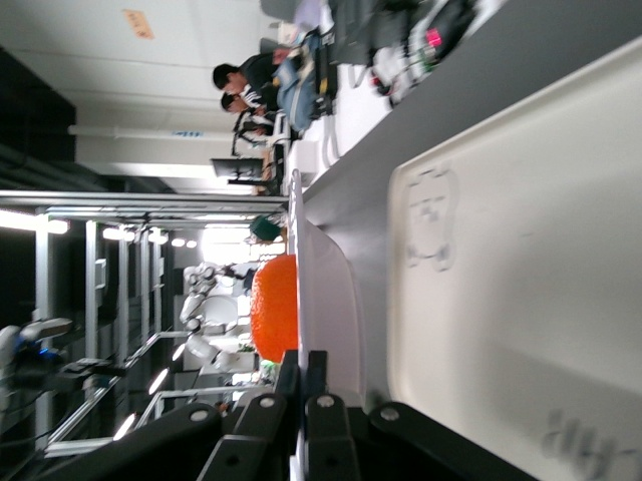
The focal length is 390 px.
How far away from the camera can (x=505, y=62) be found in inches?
10.91

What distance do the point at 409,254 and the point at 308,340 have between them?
0.965ft

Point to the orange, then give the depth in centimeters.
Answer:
(276,306), 21.0 centimeters

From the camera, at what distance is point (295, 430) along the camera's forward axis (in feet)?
0.43

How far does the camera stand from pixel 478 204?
11.81 inches

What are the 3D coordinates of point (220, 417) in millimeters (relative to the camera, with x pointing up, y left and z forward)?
(-52, 30, 113)

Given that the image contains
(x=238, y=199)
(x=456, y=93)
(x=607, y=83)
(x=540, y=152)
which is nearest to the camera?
(x=607, y=83)

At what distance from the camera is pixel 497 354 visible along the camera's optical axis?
275 millimetres

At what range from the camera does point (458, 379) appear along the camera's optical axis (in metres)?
0.33

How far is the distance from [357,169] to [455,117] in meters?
0.33

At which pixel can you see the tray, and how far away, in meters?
(522, 282), 0.251 meters

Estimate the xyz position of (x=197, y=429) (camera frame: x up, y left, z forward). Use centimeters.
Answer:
(-5.1, 3.4, 10.4)

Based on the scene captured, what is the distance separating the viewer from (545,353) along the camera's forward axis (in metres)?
0.23

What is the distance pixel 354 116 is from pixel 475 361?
55.0cm

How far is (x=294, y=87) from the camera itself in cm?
113.0

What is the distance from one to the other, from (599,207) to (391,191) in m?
0.28

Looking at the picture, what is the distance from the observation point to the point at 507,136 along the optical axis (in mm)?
269

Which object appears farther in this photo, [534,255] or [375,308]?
[375,308]

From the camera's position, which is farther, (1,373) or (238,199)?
(238,199)
